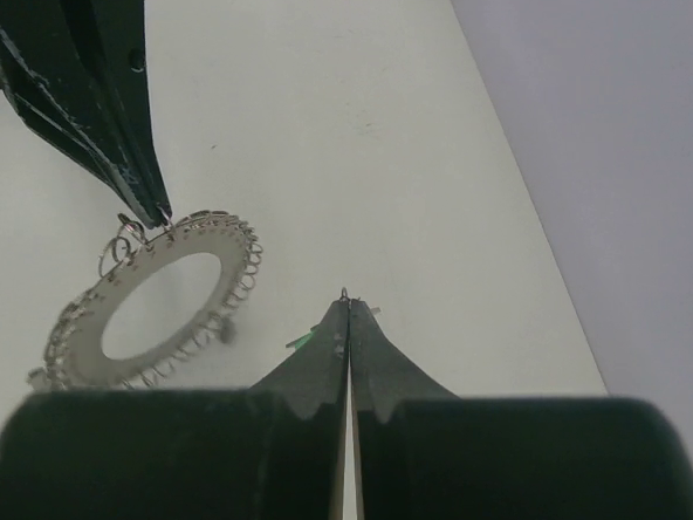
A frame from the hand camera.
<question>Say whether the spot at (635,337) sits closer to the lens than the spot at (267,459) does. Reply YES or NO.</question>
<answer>NO</answer>
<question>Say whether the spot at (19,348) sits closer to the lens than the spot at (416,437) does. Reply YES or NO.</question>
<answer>NO</answer>
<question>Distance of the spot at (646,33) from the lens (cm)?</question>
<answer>48.0 centimetres</answer>
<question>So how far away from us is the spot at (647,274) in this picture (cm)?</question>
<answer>50.9 centimetres</answer>
